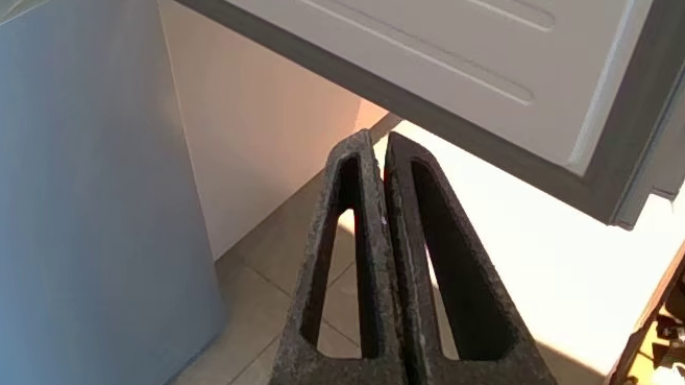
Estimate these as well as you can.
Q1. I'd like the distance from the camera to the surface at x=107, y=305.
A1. I'd estimate 34.2 inches.

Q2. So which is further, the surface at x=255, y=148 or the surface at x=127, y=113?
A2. The surface at x=255, y=148 is the more distant one.

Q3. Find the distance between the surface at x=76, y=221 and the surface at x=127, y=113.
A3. Straight line: 5.4 inches.

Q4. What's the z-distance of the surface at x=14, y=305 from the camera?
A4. 29.1 inches or so.

